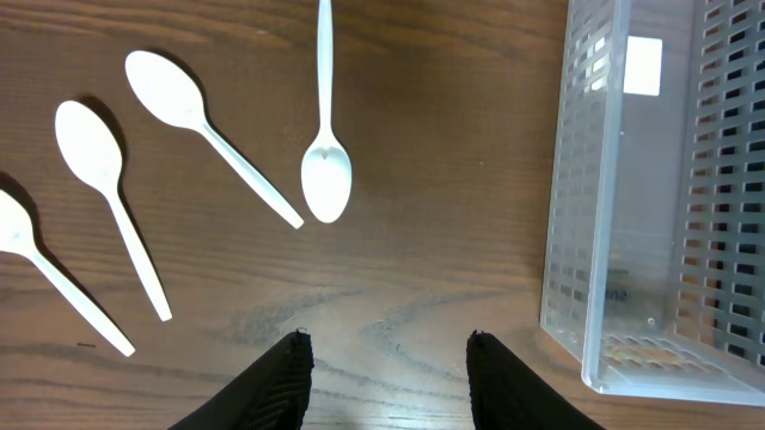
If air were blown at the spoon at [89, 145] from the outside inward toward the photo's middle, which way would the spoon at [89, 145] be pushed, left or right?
Right.
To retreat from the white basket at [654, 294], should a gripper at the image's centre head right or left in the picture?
Left.
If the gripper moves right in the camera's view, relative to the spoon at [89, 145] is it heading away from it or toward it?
Away from it.
